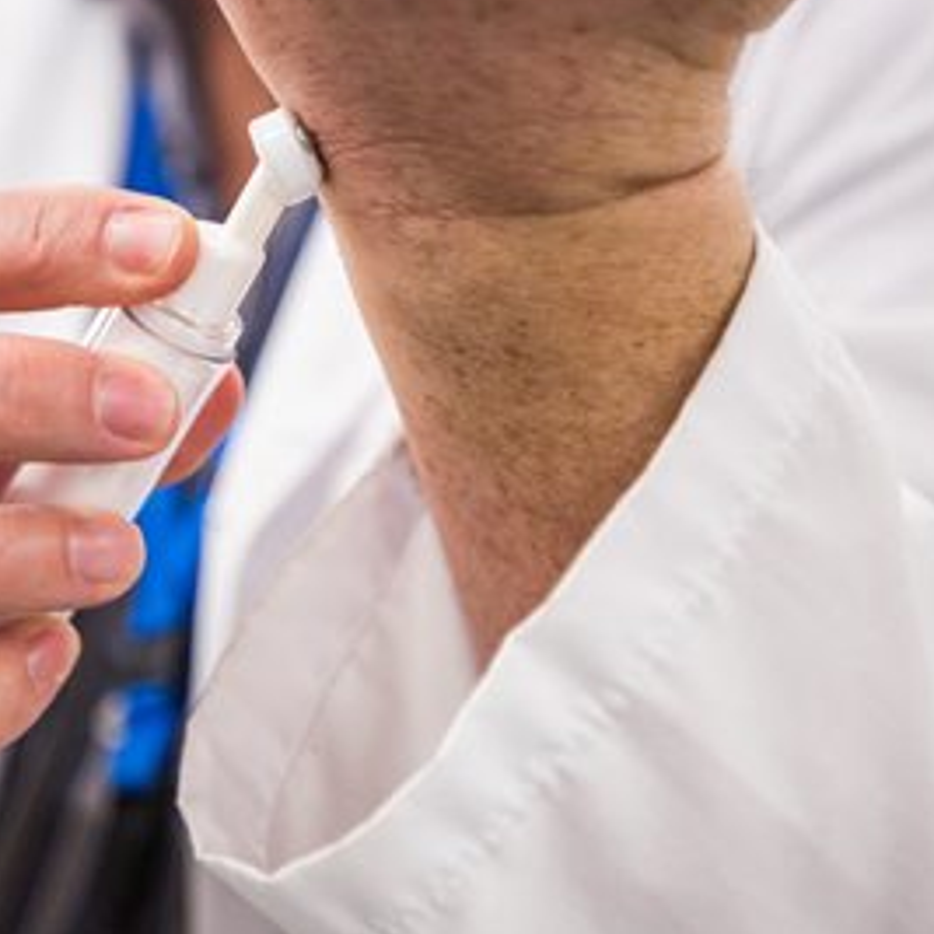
Query: how long is the thing, the white cap seen at (250, 222)
Result: Approximately 4.2 centimeters
